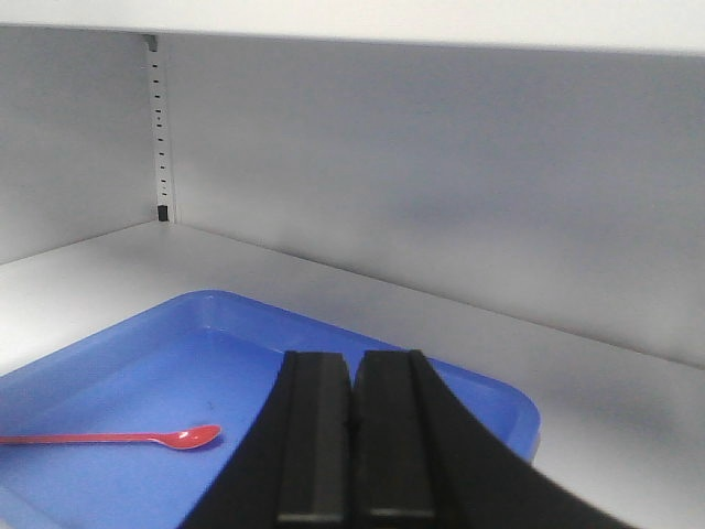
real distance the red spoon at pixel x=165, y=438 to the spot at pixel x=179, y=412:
33 millimeters
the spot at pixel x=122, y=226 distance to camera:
772 millimeters
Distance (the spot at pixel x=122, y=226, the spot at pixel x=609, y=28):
732 millimeters
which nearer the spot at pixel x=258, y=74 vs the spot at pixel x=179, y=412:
The spot at pixel x=179, y=412
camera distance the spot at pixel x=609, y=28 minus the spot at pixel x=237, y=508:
89 millimeters
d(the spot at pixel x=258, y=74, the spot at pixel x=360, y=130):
154 millimeters
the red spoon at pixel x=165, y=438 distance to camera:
363 millimeters
